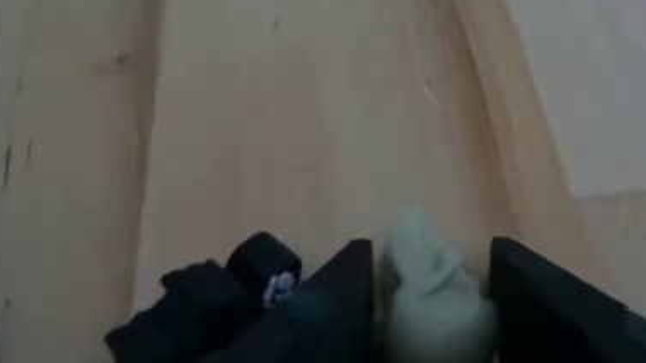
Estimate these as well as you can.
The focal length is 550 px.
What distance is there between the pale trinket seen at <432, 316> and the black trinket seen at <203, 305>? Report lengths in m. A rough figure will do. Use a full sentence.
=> The distance from the pale trinket seen at <432, 316> to the black trinket seen at <203, 305> is 0.04 m.
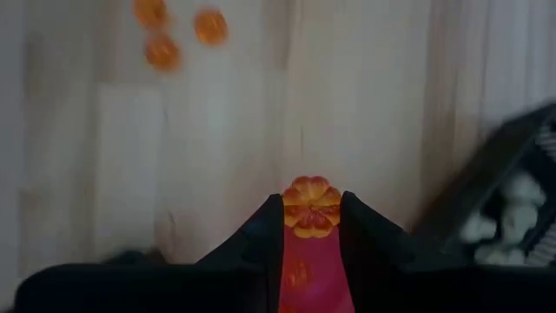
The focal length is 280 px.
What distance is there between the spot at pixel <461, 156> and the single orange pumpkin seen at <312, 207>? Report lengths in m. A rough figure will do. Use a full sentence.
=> The distance from the spot at pixel <461, 156> to the single orange pumpkin seen at <312, 207> is 0.19 m.
